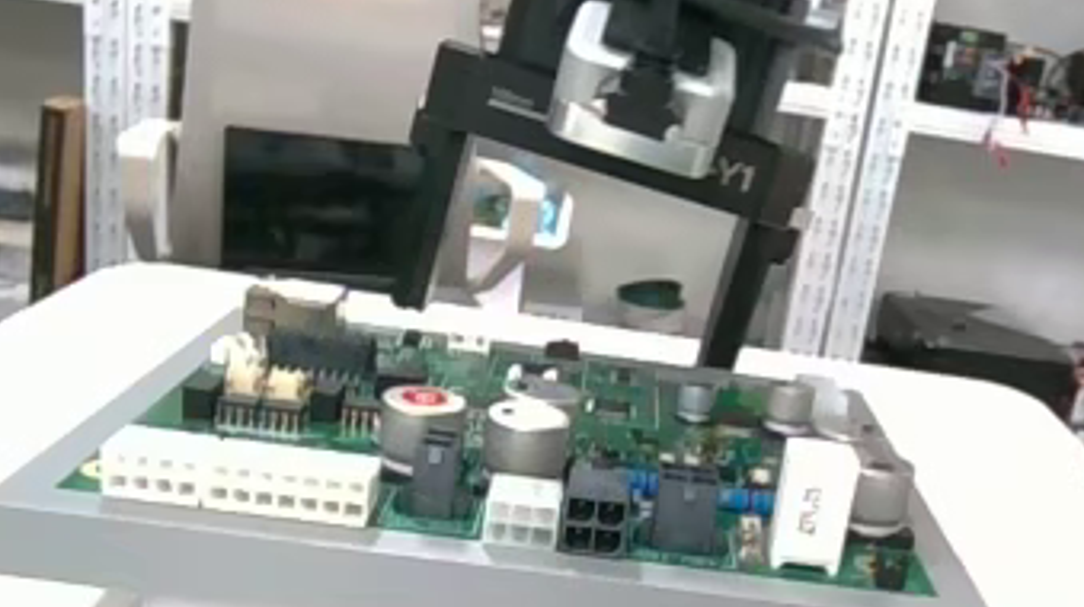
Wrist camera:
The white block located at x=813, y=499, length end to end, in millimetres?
25 millimetres
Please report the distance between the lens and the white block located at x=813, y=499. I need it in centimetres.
25.1 centimetres
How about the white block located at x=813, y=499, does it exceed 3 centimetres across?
nope
